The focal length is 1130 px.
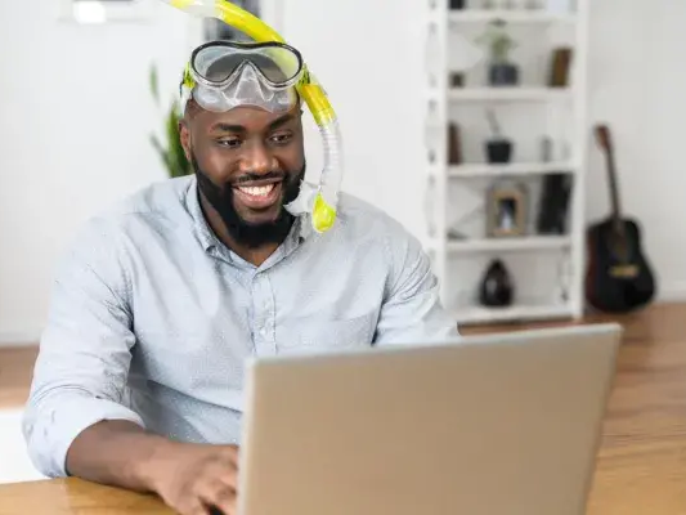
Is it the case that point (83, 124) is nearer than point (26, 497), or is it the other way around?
point (26, 497)

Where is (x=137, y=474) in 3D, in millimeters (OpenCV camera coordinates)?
(-224, 236, 1232)

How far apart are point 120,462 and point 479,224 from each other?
4617mm

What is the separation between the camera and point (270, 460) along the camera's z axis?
34.1 inches

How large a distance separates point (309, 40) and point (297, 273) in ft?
11.9

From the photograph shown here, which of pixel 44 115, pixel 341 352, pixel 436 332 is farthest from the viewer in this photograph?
pixel 44 115

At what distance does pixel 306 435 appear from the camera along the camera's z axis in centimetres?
86

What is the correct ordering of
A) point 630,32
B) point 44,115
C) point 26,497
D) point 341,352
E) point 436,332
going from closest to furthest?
point 341,352 < point 26,497 < point 436,332 < point 44,115 < point 630,32

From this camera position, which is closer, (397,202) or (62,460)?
(62,460)

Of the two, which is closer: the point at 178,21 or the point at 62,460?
the point at 62,460

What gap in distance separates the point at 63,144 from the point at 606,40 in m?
2.79

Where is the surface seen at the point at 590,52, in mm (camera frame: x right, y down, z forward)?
(1271, -1056, 5848)

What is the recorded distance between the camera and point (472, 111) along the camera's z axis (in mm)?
5647

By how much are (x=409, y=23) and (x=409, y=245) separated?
3.76m

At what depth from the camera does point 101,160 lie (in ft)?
16.6

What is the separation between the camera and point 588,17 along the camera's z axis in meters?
5.70

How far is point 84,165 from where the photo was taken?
506 cm

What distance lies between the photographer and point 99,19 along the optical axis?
16.3 feet

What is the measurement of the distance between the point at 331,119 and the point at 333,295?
28 cm

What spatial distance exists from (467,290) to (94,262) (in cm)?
421

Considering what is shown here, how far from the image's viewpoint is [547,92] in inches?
214

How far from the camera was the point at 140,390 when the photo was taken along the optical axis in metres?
1.75

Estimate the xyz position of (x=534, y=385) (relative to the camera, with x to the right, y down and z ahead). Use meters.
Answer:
(0.16, 0.10, 0.93)
